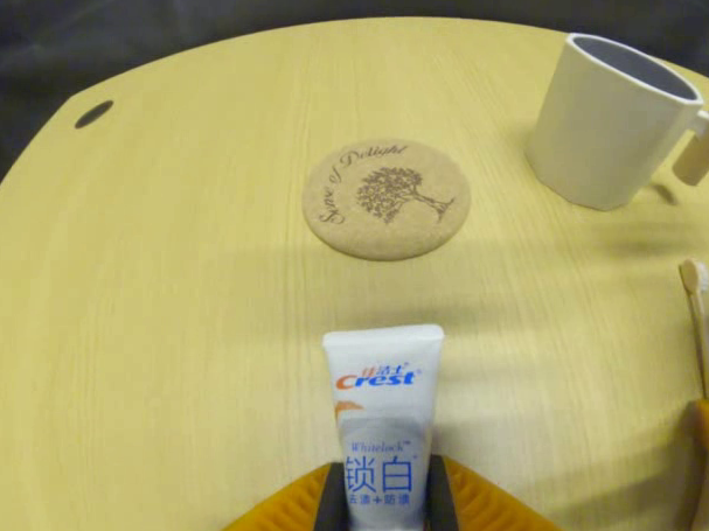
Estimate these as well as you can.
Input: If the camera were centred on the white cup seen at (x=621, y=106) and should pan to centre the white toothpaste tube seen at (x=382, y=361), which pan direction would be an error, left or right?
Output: right
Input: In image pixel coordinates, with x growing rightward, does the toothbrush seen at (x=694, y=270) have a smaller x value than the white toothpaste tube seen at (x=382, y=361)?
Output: no
